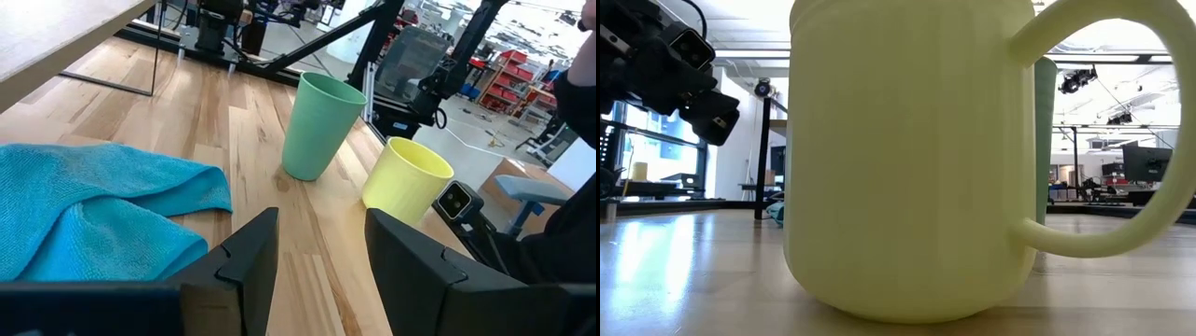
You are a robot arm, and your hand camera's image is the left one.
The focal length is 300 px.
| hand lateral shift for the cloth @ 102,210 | left 15.3 cm |
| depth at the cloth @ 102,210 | 21.6 cm |
